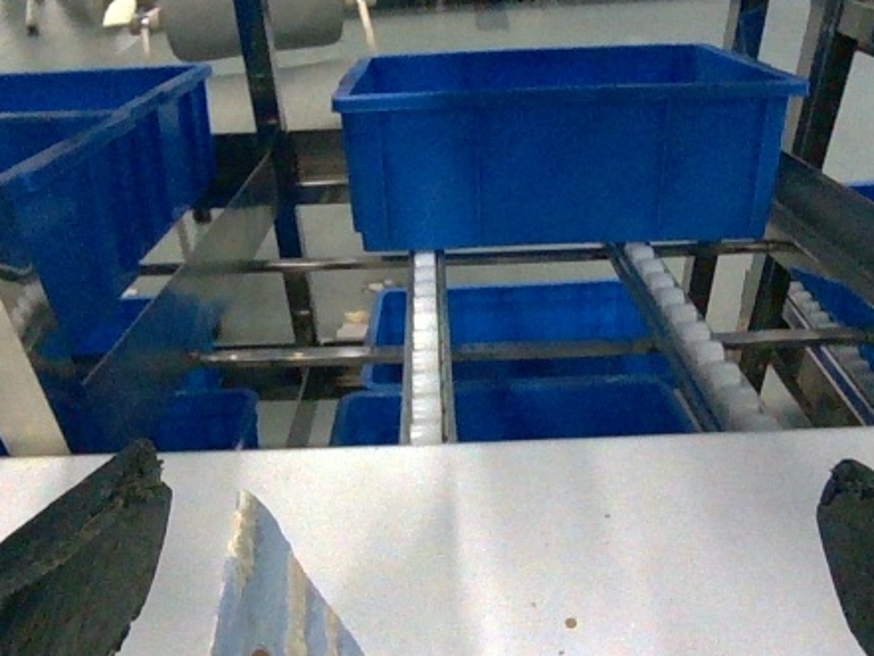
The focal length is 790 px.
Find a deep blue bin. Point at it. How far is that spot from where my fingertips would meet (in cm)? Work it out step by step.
Where the fingertips would meet: pixel (491, 465), depth ≈ 10.1 cm
Deep blue bin: pixel (466, 169), depth ≈ 81.0 cm
Ahead = object depth − fingertip depth = 81.0 − 10.1 = 70.9 cm
Right of the fingertips ≈ 3.8 cm
Down from the fingertips ≈ -14.3 cm
Straight-line distance = √(ahead² + right² + down²) = √(70.9² + 3.8² + (-14.3)²) = 72.4 cm
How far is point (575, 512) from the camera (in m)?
0.40
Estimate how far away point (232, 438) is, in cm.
101.0
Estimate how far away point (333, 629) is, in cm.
26.6
